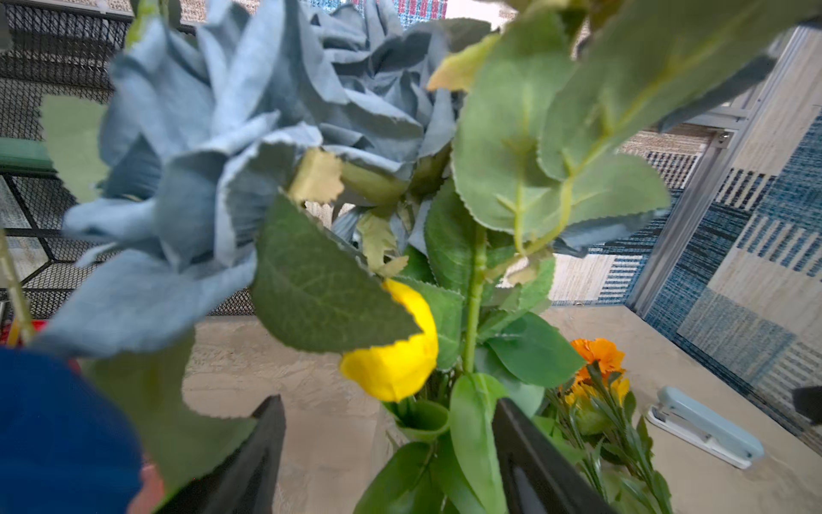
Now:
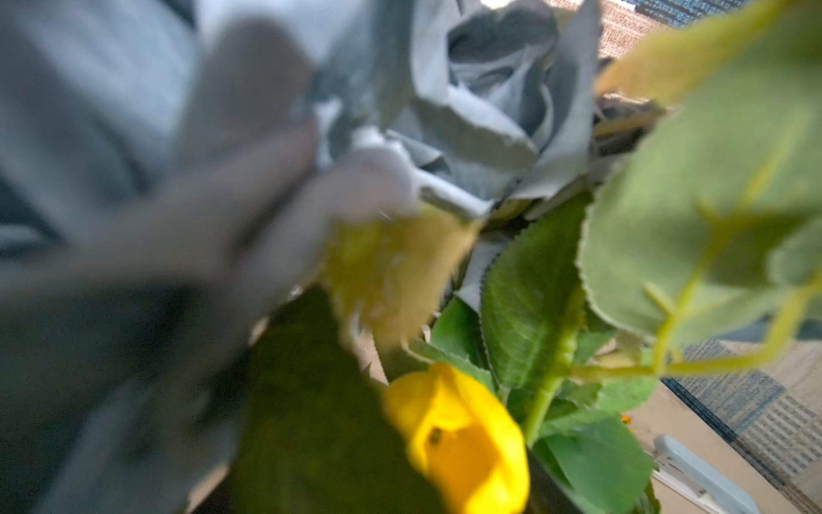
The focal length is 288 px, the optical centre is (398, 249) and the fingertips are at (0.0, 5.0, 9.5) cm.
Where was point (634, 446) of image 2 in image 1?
[567, 349]
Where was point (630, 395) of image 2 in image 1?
[538, 293]
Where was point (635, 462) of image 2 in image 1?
[567, 358]
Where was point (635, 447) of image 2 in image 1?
[569, 350]
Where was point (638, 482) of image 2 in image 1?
[568, 371]
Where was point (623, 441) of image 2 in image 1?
[557, 345]
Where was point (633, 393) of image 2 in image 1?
[540, 291]
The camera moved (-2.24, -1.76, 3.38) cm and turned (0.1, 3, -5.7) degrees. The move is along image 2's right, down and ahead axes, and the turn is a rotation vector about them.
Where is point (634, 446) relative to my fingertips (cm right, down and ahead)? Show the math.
In image 1: (567, 349)
Lens distortion: small
Corrected for the turn = (567, 349) rotated by (-0.1, -3, 5.7) degrees = (537, 362)
Disparity in x = 537 - 634 = -97 px
Pixels from centre = 537 - 398 = 139 px
Depth = (focal length × move right - pixels from centre × move ahead) / disparity = (288 × (-2.24) - 139 × 3.38) / (-97) = (-645.12 - 469.82) / (-97) = -1114.94 / (-97) = 11.5 cm
Right of the camera ≈ 9.5 cm
Down from the camera ≈ 7.4 cm
From the fingertips = (right, down, depth) - fingertips = (9.5, 7.4, 11.5) - (0.0, 5.0, 9.5) = (9.5, 2.4, 2.0) cm
Between the fingers? no
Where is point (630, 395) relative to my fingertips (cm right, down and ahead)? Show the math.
In image 1: (538, 293)
Lens distortion: small
Corrected for the turn = (538, 293) rotated by (-0.1, -3, 5.7) degrees = (515, 305)
Disparity in x = 515 - 630 = -115 px
Pixels from centre = 515 - 398 = 117 px
Depth = (focal length × move right - pixels from centre × move ahead) / disparity = (288 × (-2.24) - 117 × 3.38) / (-115) = (-645.12 - 395.46) / (-115) = -1040.58 / (-115) = 9.0 cm
Right of the camera ≈ 7.4 cm
Down from the camera ≈ 4.3 cm
From the fingertips = (right, down, depth) - fingertips = (7.4, 4.3, 9.0) - (0.0, 5.0, 9.5) = (7.4, -0.7, -0.5) cm
Between the fingers? no
